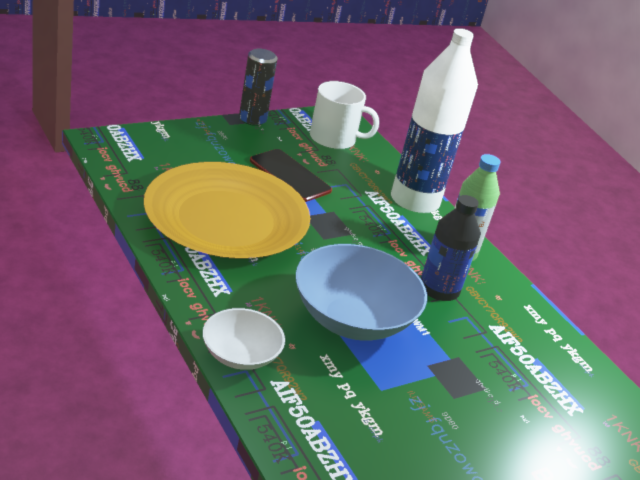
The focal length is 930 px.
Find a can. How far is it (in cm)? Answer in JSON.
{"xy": [257, 86], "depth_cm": 167.4}
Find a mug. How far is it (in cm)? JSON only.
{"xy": [340, 117], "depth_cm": 167.5}
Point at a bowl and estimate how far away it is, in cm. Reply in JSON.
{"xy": [360, 291], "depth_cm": 136.8}
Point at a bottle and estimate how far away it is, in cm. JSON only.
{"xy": [452, 251], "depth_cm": 134.7}
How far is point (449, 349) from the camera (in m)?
1.311
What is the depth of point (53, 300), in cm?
259.7
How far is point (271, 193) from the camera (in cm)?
152.7
